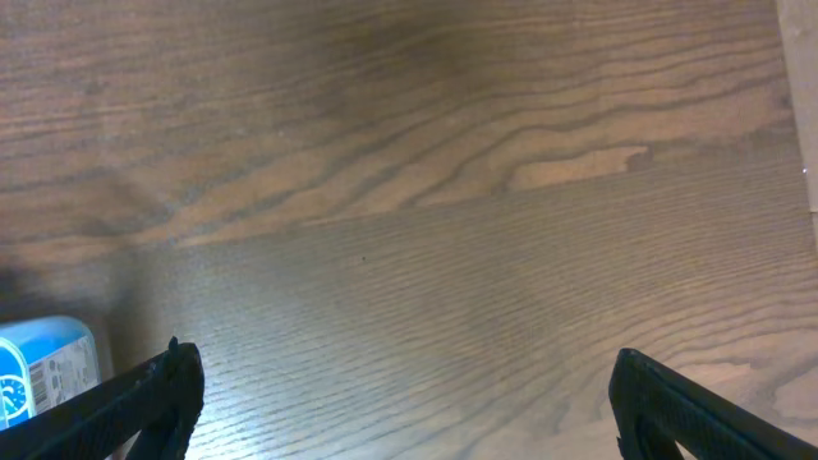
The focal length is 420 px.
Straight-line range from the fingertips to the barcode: 20.4 cm.
